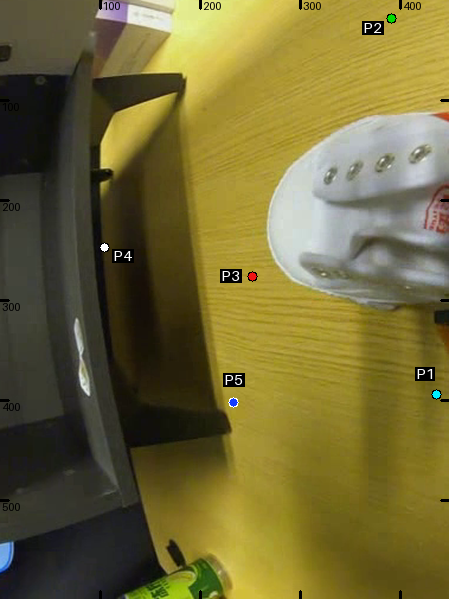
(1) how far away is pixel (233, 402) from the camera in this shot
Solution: approx. 0.318 meters
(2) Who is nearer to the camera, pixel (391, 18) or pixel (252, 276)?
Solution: pixel (391, 18)
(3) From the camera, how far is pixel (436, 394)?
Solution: approx. 0.167 meters
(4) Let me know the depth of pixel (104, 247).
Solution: approx. 0.558 meters
